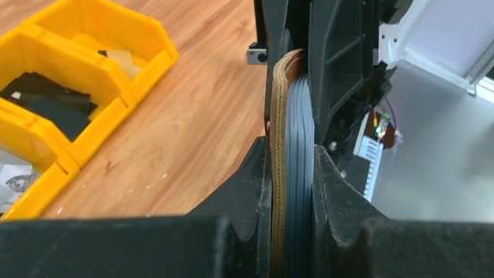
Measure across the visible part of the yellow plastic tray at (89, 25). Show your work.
True size ≈ 18.6 cm
Opposite edges: (58, 2), (165, 73)
Size in pixels = √((165 − 58)² + (73 − 2)²) = 128 px
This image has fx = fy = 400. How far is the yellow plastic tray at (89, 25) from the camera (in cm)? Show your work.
Distance from the camera = focal length × true size / size in pixels = 400 × 18.6 / 128 = 58.1 cm
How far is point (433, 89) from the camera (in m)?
0.854
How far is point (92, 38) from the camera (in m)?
0.651
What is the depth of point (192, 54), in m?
0.699
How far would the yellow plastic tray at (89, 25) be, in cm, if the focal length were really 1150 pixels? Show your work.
Distance from the camera = focal length × true size / size in pixels = 1150 × 18.6 / 128 = 167.1 cm
